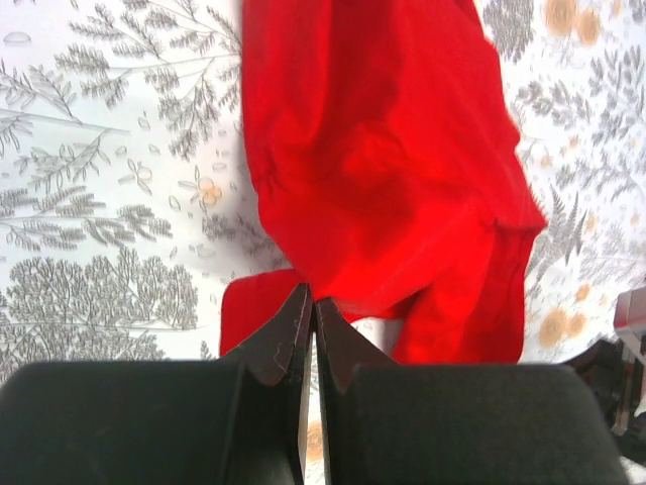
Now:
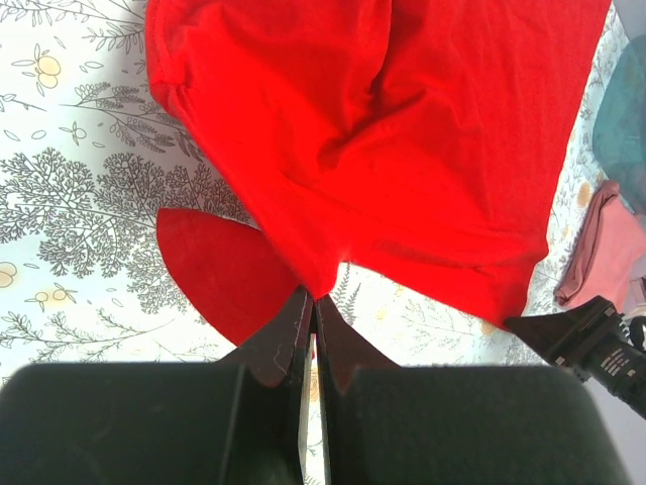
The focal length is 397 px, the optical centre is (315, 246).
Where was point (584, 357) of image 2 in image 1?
out of view
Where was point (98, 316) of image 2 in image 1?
hidden
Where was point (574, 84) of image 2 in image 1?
out of view
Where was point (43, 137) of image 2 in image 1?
out of view
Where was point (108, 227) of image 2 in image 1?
[34, 336]
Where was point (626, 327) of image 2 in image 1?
out of view
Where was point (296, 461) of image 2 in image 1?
on the gripper
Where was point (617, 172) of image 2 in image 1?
out of view
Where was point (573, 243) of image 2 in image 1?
out of view
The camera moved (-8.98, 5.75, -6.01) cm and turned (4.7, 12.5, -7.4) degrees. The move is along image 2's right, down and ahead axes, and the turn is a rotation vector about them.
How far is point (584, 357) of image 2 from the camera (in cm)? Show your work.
Match in image 1: out of view, so can't triangulate
Depth by eye ≈ 46.3 cm
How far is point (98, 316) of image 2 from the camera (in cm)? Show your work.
Match in image 1: hidden, so can't triangulate
Depth by eye ≈ 25.3 cm
